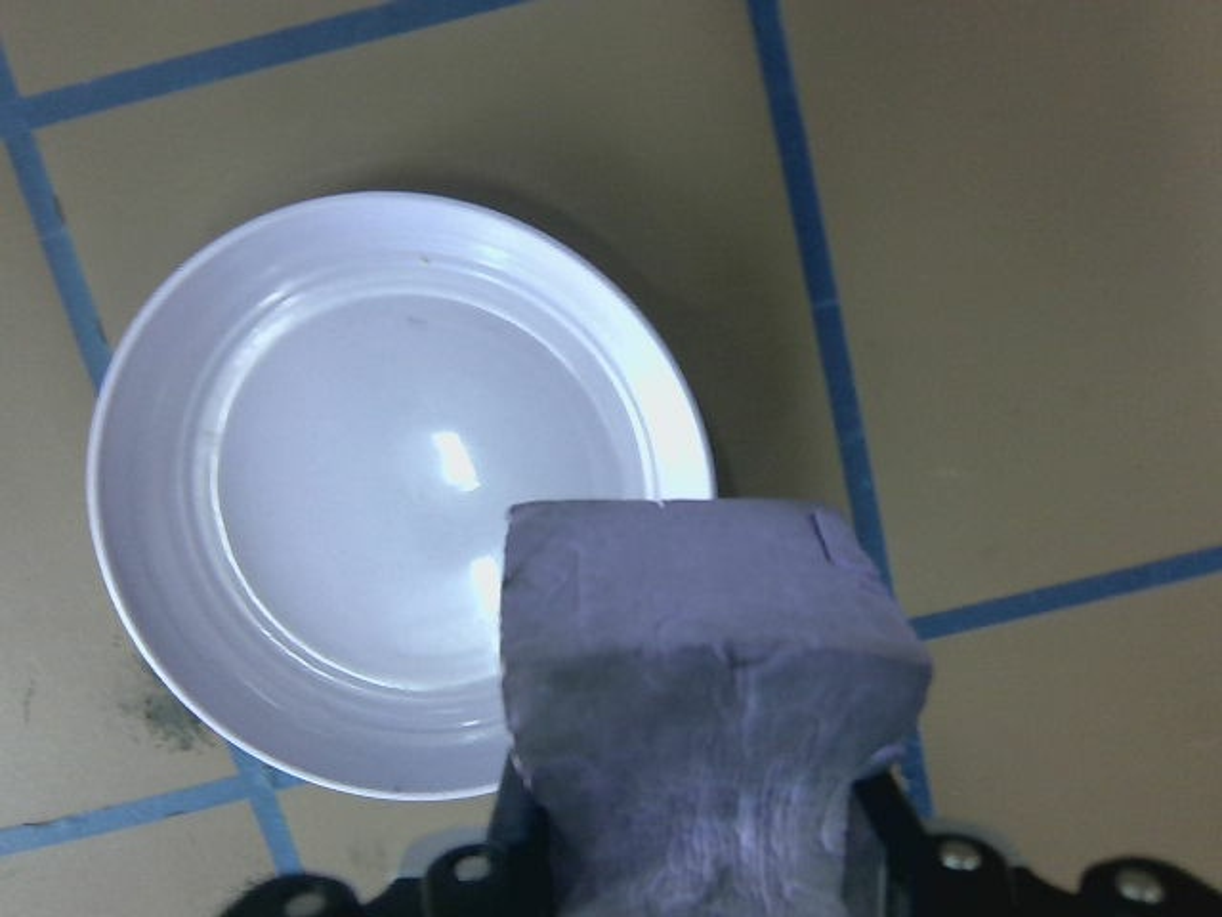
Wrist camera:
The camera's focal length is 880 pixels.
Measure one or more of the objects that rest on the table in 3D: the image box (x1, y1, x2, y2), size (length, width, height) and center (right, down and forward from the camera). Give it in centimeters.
white plate: [88, 193, 714, 799]; [19.7, 17.0, 2.3]; [-7.8, 1.0, 29.5] cm

